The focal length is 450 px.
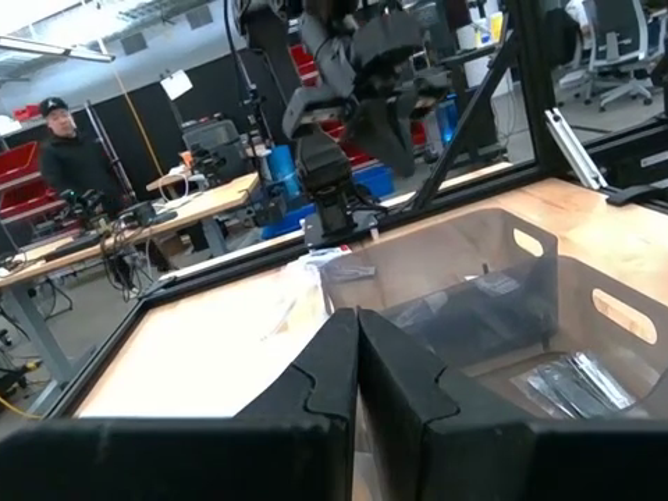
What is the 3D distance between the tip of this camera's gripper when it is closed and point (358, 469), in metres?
0.222

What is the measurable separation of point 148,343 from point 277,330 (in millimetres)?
223

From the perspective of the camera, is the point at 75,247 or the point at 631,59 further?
the point at 631,59

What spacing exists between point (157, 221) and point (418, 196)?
5.481 ft

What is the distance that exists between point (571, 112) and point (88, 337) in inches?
172.63

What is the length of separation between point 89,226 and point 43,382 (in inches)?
46.62

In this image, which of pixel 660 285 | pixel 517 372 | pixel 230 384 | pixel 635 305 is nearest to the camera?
pixel 635 305

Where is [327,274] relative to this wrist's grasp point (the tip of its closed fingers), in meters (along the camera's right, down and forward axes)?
(-0.013, 0.005, 0.357)

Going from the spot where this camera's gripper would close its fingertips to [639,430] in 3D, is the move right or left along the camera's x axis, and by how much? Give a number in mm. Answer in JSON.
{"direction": "right", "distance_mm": 18}

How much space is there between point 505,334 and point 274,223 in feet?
6.583

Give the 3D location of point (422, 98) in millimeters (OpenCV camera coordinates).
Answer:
(90, -155, 464)

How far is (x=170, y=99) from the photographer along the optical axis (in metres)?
4.255

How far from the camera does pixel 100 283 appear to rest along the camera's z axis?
437.1cm

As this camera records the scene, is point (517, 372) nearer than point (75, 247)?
Yes

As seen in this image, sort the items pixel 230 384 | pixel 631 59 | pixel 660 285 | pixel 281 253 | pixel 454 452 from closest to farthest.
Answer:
1. pixel 454 452
2. pixel 660 285
3. pixel 230 384
4. pixel 281 253
5. pixel 631 59

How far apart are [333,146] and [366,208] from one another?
0.411ft

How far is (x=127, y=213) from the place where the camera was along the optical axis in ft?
7.429

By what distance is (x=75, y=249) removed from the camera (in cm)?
214.8

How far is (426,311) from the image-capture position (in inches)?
13.51

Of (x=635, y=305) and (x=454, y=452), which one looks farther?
(x=635, y=305)

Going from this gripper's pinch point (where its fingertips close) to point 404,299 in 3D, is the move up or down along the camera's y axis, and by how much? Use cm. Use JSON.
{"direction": "down", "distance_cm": 3.3}

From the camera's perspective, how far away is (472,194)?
750 millimetres

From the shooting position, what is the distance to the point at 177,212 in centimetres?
217.0

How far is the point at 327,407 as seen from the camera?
0.202ft

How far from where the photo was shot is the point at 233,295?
0.711 m

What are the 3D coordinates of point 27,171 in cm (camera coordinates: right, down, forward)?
(-296.2, -75.9, 421.3)

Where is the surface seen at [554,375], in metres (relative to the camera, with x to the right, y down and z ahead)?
(0.161, 0.091, 0.332)
